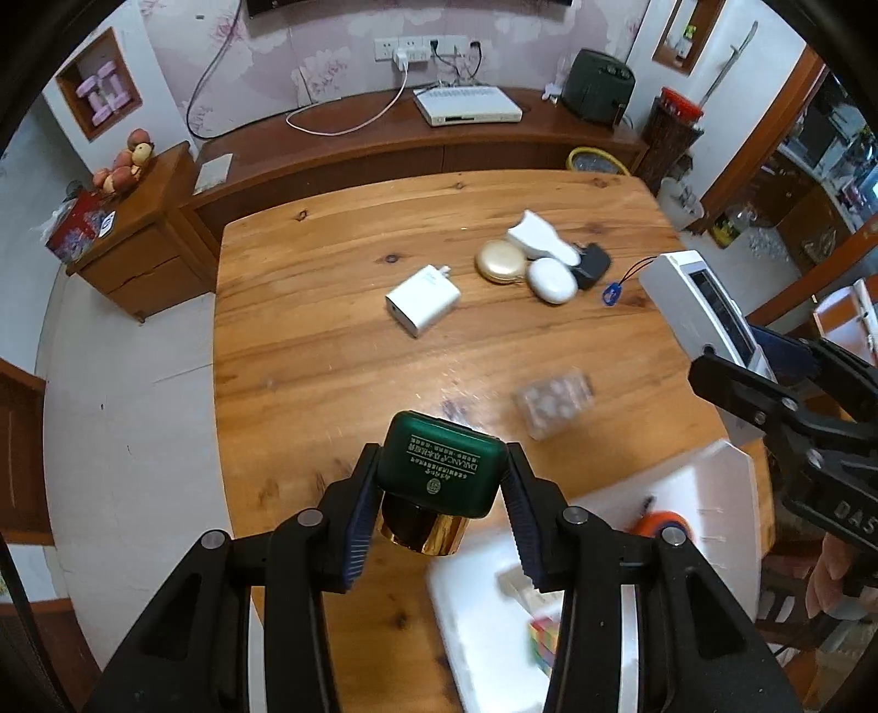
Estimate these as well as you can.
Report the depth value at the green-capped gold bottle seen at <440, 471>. 9.4 cm
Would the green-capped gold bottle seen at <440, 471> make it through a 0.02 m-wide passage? No
